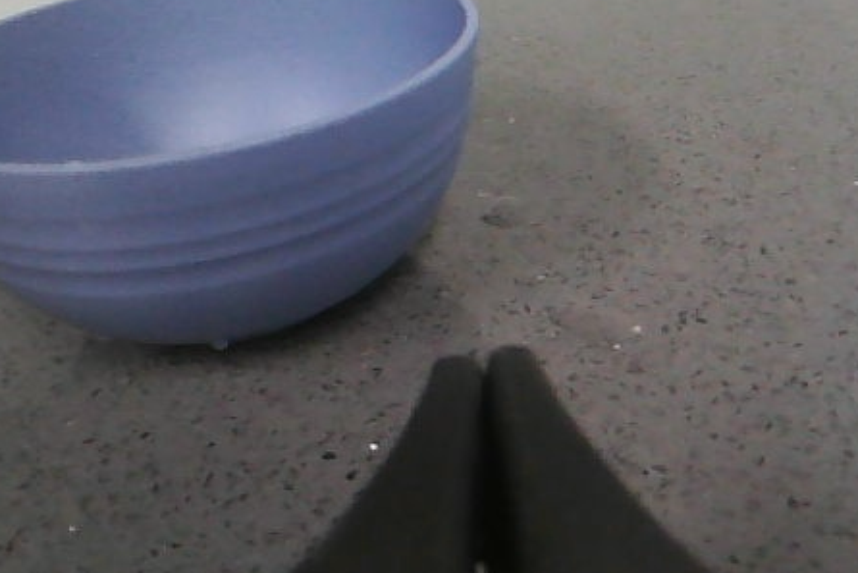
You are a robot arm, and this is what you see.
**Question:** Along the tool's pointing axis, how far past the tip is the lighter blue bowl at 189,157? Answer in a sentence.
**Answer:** For the fingertips to be even with the lighter blue bowl at 189,157, the arm must advance 76 millimeters.

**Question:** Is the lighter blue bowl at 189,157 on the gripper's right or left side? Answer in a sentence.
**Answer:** In this image, the lighter blue bowl at 189,157 sits on the gripper's left.

